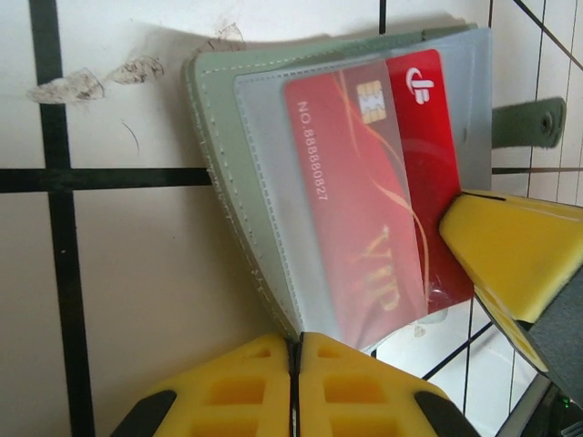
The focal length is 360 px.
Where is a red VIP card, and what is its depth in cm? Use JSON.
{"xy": [342, 122], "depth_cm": 9.6}
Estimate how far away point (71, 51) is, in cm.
6.2
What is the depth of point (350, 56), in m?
0.097
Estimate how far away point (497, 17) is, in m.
0.193
